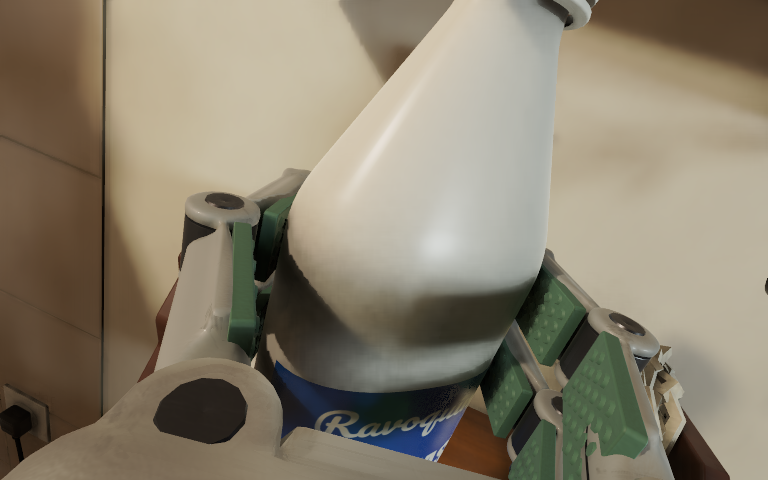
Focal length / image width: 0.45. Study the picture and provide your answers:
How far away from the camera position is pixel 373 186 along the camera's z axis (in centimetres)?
7.5

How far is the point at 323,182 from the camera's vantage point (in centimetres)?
8.1

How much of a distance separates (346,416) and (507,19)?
101 millimetres

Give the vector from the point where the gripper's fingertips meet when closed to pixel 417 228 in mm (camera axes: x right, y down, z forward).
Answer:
(1, -18, -51)

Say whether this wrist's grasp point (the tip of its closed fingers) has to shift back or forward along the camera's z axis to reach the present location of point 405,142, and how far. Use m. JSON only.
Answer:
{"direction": "back", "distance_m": 0.053}

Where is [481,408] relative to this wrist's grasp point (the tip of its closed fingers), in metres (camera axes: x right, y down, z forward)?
(0.092, 0.155, 0.233)

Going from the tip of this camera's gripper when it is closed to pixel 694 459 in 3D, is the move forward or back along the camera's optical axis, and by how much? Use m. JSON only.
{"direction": "forward", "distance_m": 0.075}

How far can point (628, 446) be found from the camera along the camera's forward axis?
5.5 cm

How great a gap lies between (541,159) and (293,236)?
6.4 centimetres

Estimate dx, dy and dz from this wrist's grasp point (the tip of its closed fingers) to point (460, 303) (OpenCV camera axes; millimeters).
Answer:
(13, 0, -40)

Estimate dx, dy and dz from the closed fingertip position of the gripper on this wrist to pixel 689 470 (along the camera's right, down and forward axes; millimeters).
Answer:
(168, 116, 76)

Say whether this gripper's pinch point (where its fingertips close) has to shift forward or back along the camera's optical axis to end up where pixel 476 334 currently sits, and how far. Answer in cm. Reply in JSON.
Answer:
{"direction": "back", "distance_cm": 3.0}

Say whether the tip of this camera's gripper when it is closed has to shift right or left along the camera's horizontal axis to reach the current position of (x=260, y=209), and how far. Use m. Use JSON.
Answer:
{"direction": "left", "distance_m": 0.038}

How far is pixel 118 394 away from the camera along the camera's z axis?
508mm

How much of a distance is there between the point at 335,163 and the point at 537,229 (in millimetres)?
55

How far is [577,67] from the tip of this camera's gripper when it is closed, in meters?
0.227

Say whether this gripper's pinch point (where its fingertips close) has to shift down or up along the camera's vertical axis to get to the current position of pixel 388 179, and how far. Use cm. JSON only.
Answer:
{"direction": "up", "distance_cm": 2.8}

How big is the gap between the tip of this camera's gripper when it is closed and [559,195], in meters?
0.209

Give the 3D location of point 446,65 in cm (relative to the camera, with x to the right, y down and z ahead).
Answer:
(1.3, -3.6, 7.5)

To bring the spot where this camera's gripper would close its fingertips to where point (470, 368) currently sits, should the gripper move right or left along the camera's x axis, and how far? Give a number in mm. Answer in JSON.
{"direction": "right", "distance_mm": 20}
